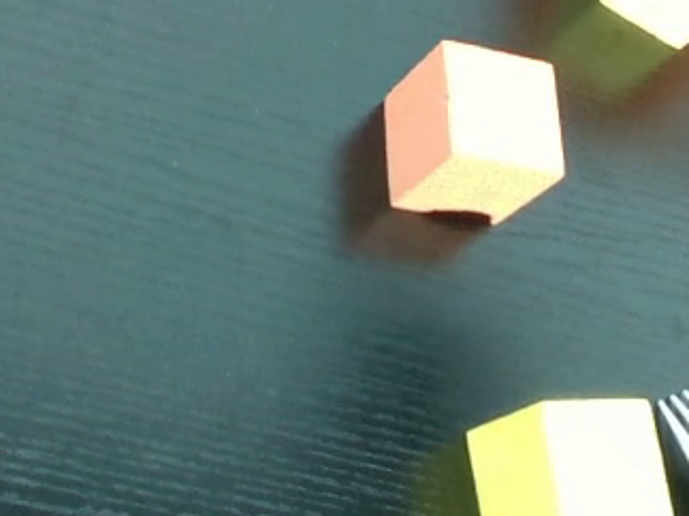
- Does the orange cube near 472,118 span more than 20 mm in width? Answer in JSON.
- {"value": true}
- left or right: which way should the yellow cube near 568,470 move to be centred horizontally in the shot? Answer in JSON.
- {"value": "left"}
- The yellow cube near 568,470 remains still. In the picture, must the orange cube near 472,118 travel down or up to get to it? Answer in JSON.
- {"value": "down"}
